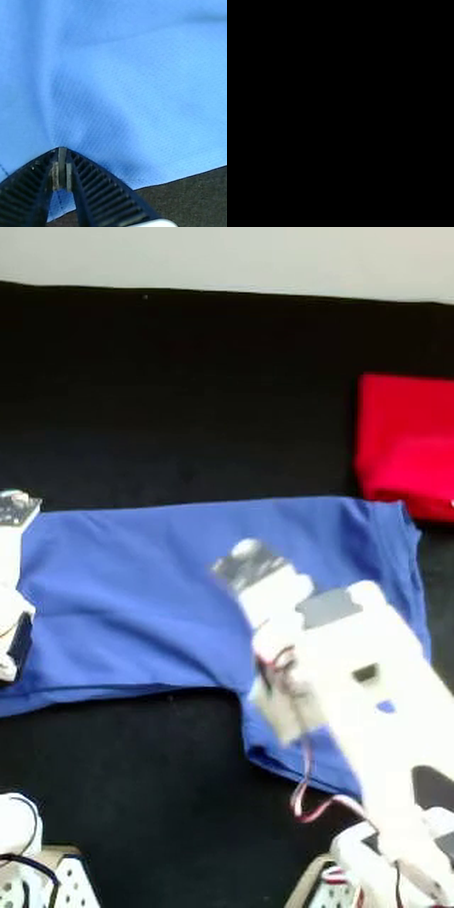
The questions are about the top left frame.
Compute the norm of the vector from the blue shirt at [141, 75] to the spot at [17, 210]. A rough figure will do. Answer in a sentence.
Answer:
The distance is about 8 cm.
When you look at this picture and think about how far things are from the camera, which would you say is nearer, the blue shirt at [141, 75] or the spot at [17, 210]? Tell me briefly.
Answer:
The spot at [17, 210], I think.
Does the camera see the spot at [8, 49] from a shorter distance than the spot at [206, 121]? Reply YES or NO.
Answer:
YES
